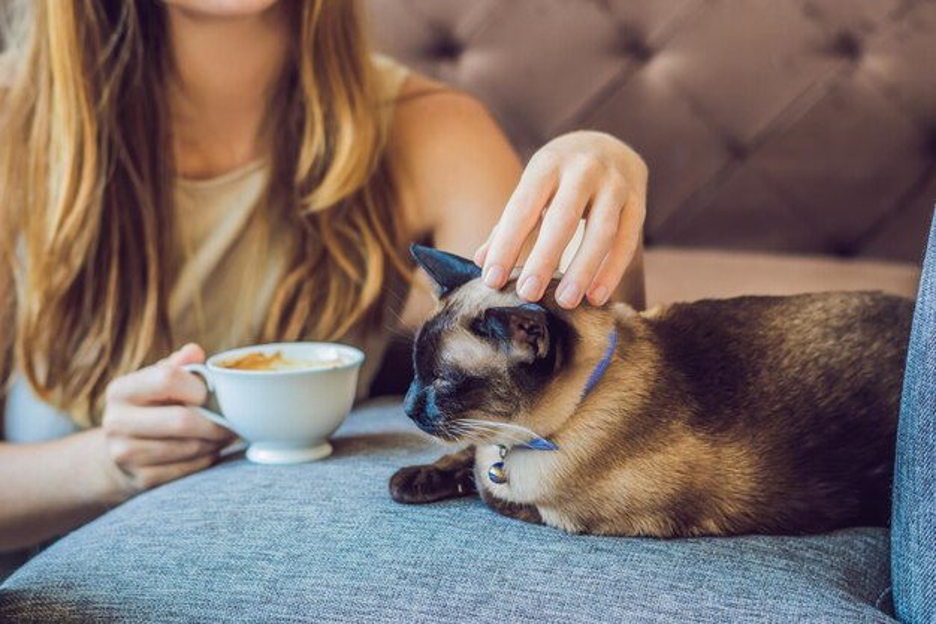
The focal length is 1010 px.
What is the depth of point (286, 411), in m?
0.904
